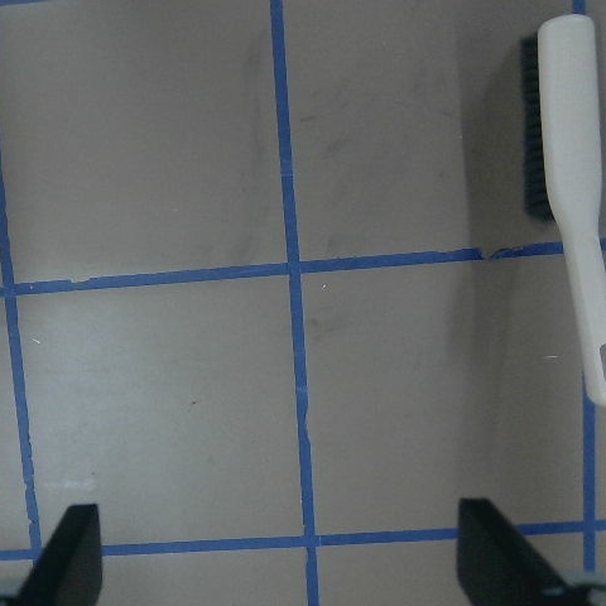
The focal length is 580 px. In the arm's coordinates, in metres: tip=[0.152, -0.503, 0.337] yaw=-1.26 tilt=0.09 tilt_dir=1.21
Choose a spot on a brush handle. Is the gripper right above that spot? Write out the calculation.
Brush handle: pixel (604, 369)
Where the gripper would land: (275, 355)
Gap right in the picture ≈ 0.226 m
Gap up in the picture ≈ 0.000 m
Picture right, in the arm's axes = (cos(yaw), sin(yaw)) = (cos(-1.26), sin(-1.26)) = (0.306, -0.952)
Picture up, in the arm's axes = (-sin(yaw), cos(yaw)) = (0.952, 0.306)
Move = gap right × picture right + gap up × picture up = 0.226 × (0.306, -0.952) + 0.000 × (0.952, 0.306) = (0.069, -0.215) m
New position = tip + move = (0.152, -0.503) + (0.069, -0.215) = (0.221, -0.718) m
Distance to move = √(0.069² + (-0.215)²) = 0.226 m
Lined up (within 0.02 m)? 0.226 ≥ 0.02, so no
